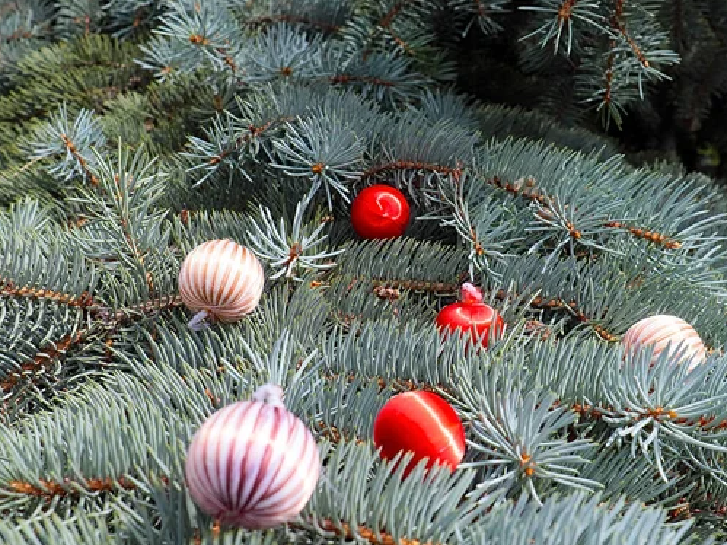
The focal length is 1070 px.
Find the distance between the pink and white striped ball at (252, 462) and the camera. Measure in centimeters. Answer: 31.4 centimeters
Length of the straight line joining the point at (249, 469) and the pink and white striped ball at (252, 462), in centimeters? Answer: 0.3 centimeters
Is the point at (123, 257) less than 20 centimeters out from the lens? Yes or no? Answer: No
